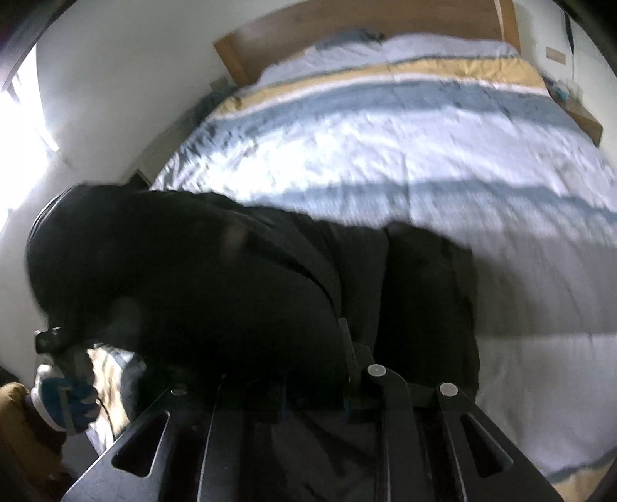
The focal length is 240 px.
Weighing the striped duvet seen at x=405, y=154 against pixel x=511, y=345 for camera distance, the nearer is pixel x=511, y=345.
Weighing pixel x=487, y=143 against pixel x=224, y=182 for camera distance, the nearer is pixel x=487, y=143.
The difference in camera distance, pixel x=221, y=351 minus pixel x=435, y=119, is -37 cm.
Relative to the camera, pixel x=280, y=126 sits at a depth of 66 cm.
